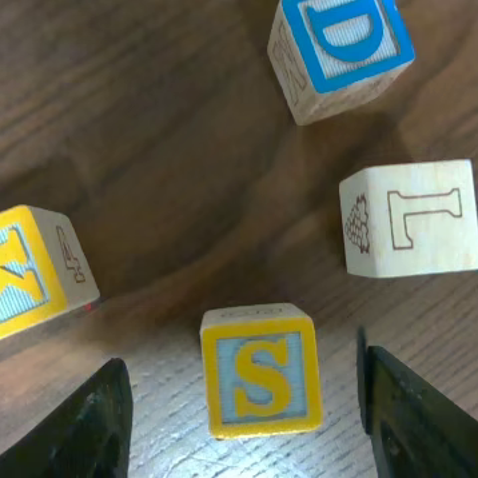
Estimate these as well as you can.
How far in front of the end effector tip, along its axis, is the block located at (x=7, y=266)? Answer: About 0.026 metres along the axis.
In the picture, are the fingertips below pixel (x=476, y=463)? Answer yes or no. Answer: No.
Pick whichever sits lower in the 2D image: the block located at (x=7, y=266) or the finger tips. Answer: In the 2D image, the finger tips appear lower than the block located at (x=7, y=266).
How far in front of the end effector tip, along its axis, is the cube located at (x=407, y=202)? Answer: About 0.039 metres along the axis.
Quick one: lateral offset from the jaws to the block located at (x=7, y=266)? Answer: It comes to 0.059 metres to the left.
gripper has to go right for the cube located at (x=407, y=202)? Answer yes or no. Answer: yes
